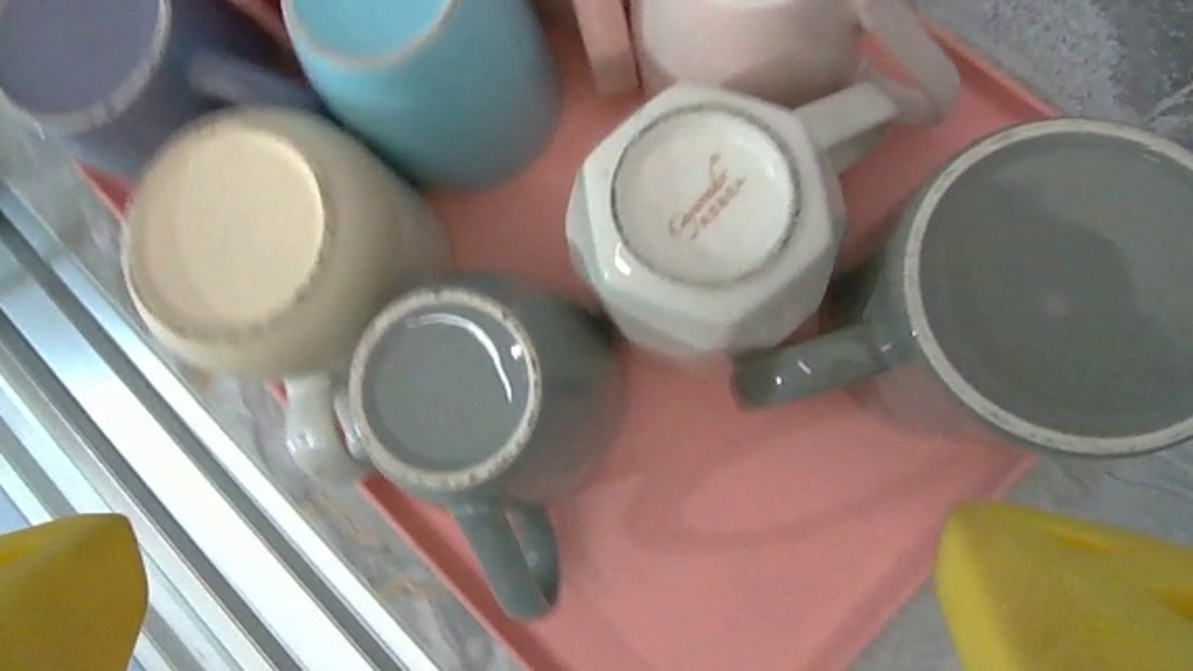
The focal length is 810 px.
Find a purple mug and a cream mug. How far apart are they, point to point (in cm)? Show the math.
Purple mug: at (115, 46), depth ≈ 27.0 cm
Cream mug: at (271, 237), depth ≈ 23.7 cm
Offset across the image ≈ 9.0 cm
Depth offset = 27.0 - 23.7 = 3.3 cm
Total distance = √(offset across the image² + depth offset²) = √(9.0² + 3.3²) = 9.6 cm
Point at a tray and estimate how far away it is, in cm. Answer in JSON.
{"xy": [743, 549], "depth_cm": 28.2}
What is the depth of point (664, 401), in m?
0.297
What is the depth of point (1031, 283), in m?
0.180
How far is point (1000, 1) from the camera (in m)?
0.304
